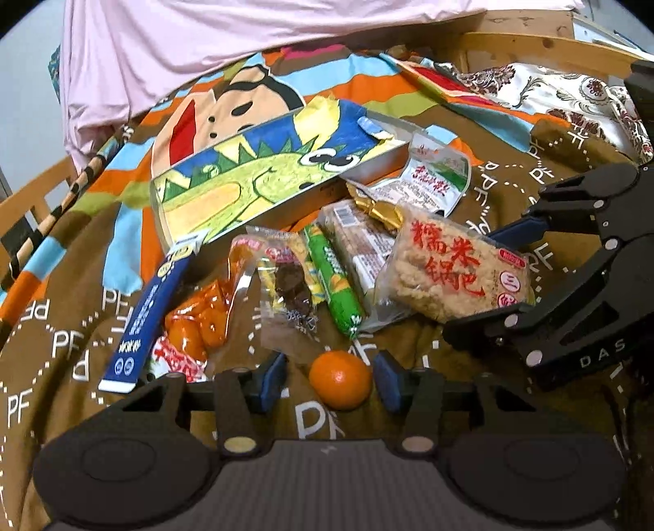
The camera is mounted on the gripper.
What's the distance from my viewpoint to the spot at pixel (539, 99)? Tell me briefly.
Answer: I'd estimate 329 millimetres.
How far away does the spot at pixel (108, 179) sit from the point where this was shot? Tell me briefly.
Answer: 405 millimetres, roughly.
Which is closest to the camera between the spot at pixel (290, 110) and the spot at pixel (252, 198)? Tell me briefly.
Answer: It's the spot at pixel (252, 198).
How far from the camera would you say the spot at pixel (554, 109) is? Tell me briefly.
Answer: Estimated at 298 millimetres.
